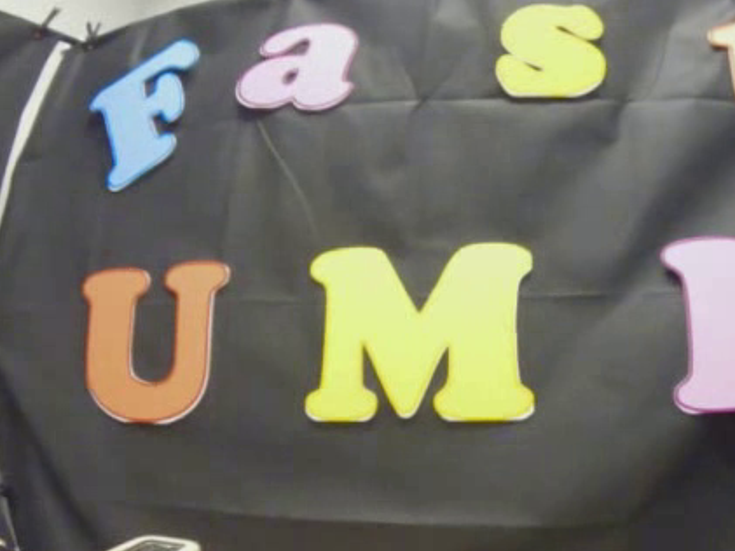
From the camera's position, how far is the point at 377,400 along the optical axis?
88.4 centimetres

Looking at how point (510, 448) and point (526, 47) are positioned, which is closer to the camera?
point (510, 448)

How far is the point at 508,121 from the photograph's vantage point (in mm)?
969

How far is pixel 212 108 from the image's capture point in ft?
3.683

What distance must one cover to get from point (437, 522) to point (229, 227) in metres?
0.679

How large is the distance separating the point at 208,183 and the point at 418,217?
1.403ft

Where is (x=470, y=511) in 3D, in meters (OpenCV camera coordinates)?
(0.144, 0.409, 0.781)

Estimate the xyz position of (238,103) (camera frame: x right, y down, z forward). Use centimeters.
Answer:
(-29.0, -40.8, 111.0)

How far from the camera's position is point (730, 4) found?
0.939 meters

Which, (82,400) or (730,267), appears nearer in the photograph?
(730,267)

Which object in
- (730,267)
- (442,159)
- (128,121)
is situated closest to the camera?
(730,267)

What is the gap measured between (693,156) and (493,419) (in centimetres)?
62.0

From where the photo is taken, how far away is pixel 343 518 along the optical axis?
0.826 meters

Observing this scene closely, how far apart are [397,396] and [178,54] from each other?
1.043m

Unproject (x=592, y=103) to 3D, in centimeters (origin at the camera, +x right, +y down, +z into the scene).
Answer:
(38.1, -37.6, 93.9)

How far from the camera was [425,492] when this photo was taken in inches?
31.96

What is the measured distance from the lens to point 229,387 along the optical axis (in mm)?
933

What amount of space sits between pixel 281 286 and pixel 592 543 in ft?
2.275

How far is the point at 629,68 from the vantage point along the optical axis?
37.50 inches

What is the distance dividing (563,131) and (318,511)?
0.841 metres

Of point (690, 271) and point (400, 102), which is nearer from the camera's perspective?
point (690, 271)

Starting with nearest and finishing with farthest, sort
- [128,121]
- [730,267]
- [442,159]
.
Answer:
[730,267], [442,159], [128,121]

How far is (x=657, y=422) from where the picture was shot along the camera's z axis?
72.6 centimetres
